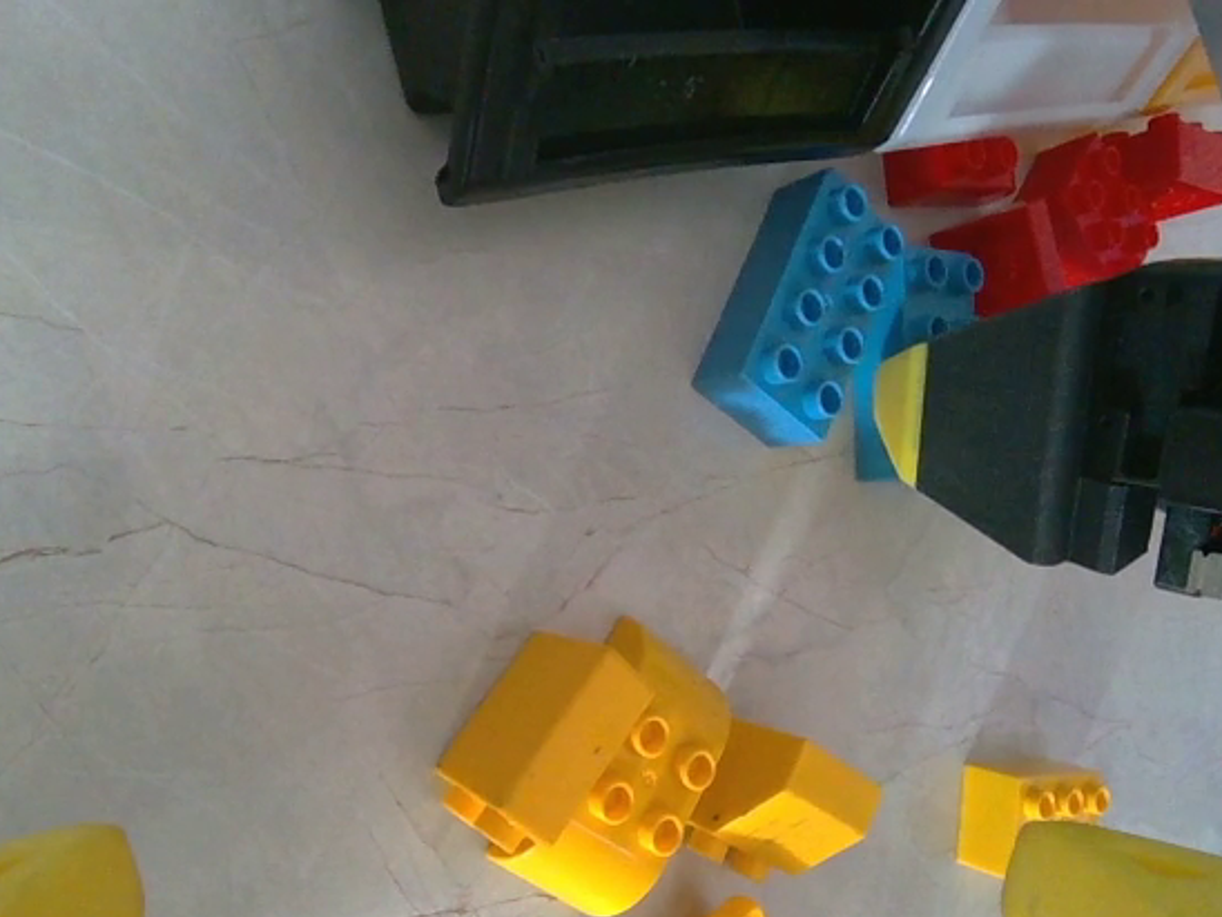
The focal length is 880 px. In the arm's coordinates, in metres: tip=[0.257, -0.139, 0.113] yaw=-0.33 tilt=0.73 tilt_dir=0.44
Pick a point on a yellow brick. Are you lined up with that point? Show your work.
Yellow brick: pixel (1011, 797)
Going straight down, the gripper lands at: (311, 731)
Error right in the picture ≈ 0.211 m
Error up in the picture ≈ -0.041 m
Picture right, in the arm's axes = (cos(yaw), sin(yaw)) = (cos(-0.33), sin(-0.33)) = (0.946, -0.324)
Picture up, in the arm's axes = (-sin(yaw), cos(yaw)) = (0.324, 0.946)
Move = error right * picture right + error up * picture up = 0.211 * (0.946, -0.324) + (-0.041) * (0.324, 0.946) = (0.186, -0.107) m
Target = tip + move = (0.257, -0.139) + (0.186, -0.107) = (0.443, -0.246) m
Distance to move = sqrt(0.186^2 + (-0.107)^2) = 0.215 m
Lined up (within 0.02 m)? 0.215 >= 0.02, so no
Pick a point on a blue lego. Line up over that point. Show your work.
Blue lego: pixel (812, 306)
Going straight down, the gripper lands at: (311, 731)
Error right in the picture ≈ 0.117 m
Error up in the picture ≈ 0.095 m
Picture right, in the arm's axes = (cos(yaw), sin(yaw)) = (cos(-0.33), sin(-0.33)) = (0.946, -0.324)
Picture up, in the arm's axes = (-sin(yaw), cos(yaw)) = (0.324, 0.946)
Move = error right * picture right + error up * picture up = 0.117 * (0.946, -0.324) + 0.095 * (0.324, 0.946) = (0.141, 0.052) m
Target = tip + move = (0.257, -0.139) + (0.141, 0.052) = (0.398, -0.087) m
Distance to move = sqrt(0.141^2 + 0.052^2) = 0.150 m
Lined up before moving (within 0.02 m)? 0.150 >= 0.02, so no
